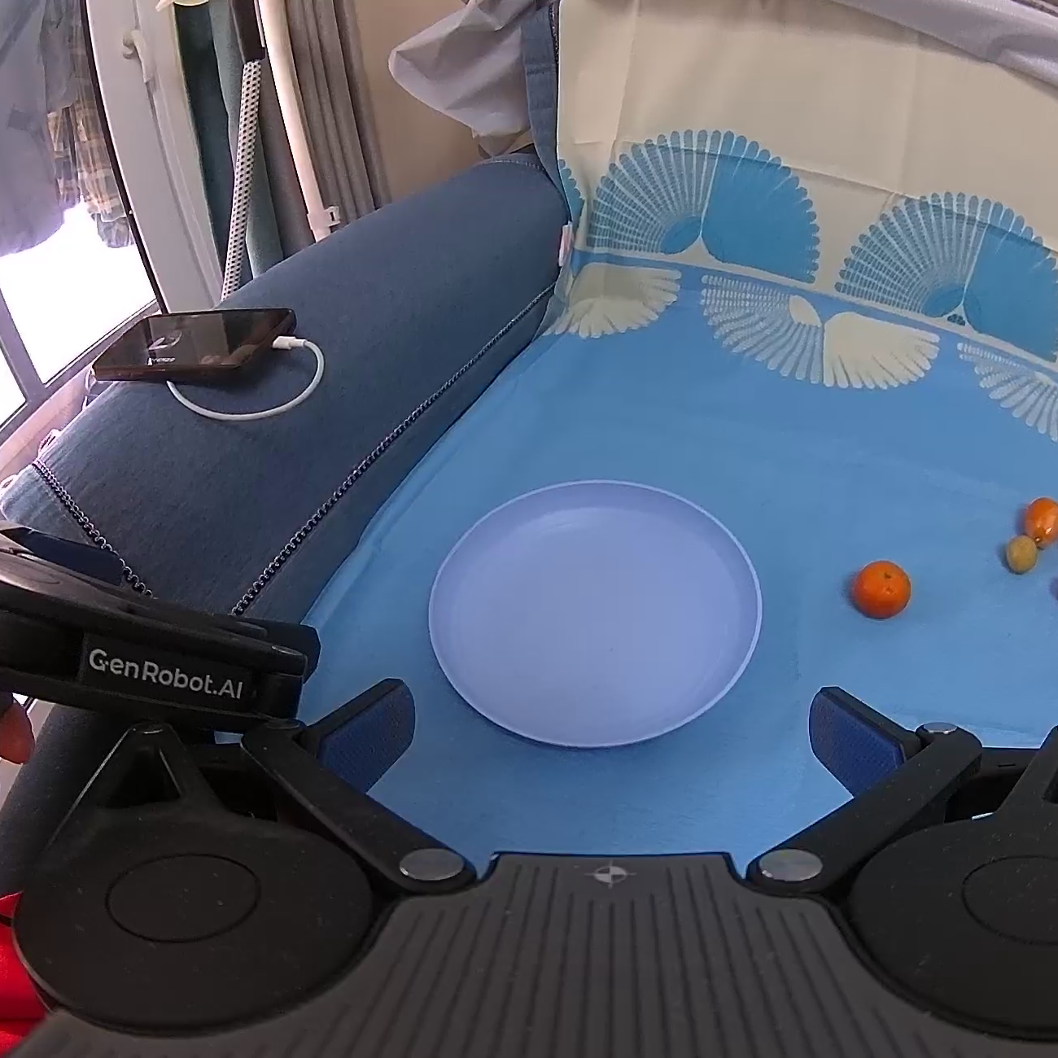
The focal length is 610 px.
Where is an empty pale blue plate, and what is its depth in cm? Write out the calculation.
Position in the image: (520, 699)
Opposite edges: (428, 614), (761, 614)
Size in pixels = 761 - 428 = 333 px
Actual size: about 19.9 cm
Distance from the camera = focal length * actual size / size in pixels = 610 * 19.9 / 333 = 36.5 cm
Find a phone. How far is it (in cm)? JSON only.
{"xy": [198, 343], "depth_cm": 32.6}
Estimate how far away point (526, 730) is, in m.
0.310
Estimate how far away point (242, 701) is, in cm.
11.9
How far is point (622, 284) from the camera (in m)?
0.666
